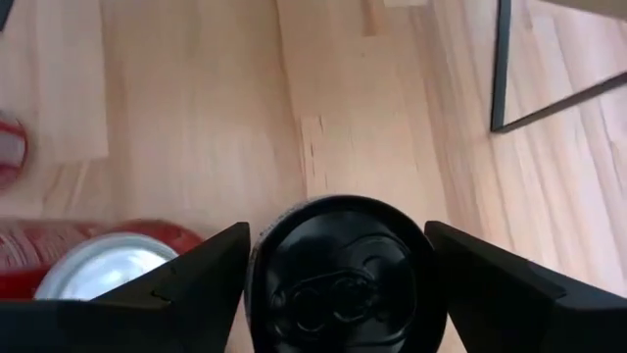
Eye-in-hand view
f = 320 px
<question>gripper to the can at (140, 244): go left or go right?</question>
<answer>Left</answer>
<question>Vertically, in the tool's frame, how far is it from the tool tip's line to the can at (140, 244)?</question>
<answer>6 mm down</answer>
